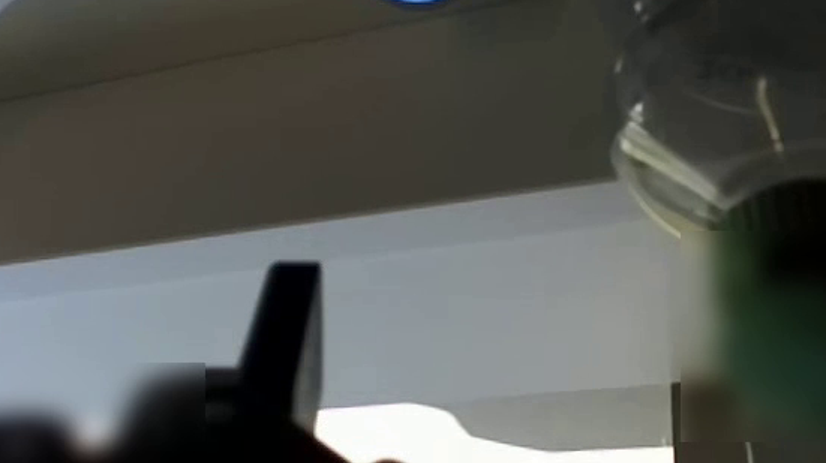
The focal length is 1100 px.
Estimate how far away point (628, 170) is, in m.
0.201
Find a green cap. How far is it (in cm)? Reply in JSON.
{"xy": [816, 274], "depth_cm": 15.4}
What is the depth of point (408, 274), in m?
0.348
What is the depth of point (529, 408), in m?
0.392
